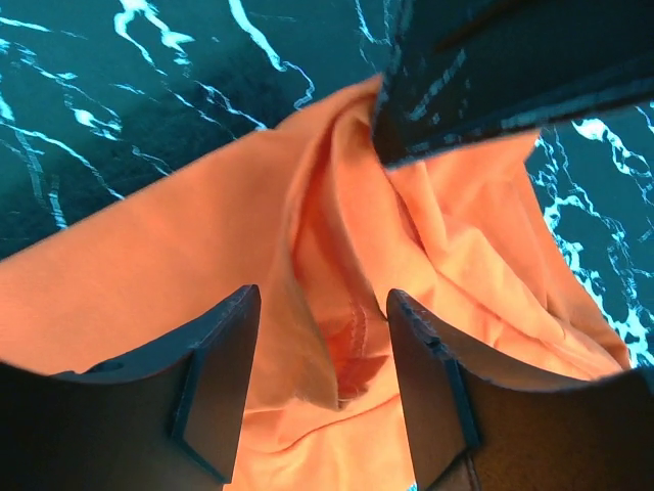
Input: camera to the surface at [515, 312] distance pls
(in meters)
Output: 0.205 meters
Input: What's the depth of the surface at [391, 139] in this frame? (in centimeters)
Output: 11.1 centimeters
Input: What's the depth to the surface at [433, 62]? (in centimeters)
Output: 9.1 centimeters
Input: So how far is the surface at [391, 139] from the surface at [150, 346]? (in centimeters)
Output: 8.1 centimeters
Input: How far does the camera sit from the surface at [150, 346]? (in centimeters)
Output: 8.9 centimeters
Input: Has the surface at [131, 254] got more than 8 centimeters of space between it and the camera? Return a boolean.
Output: True
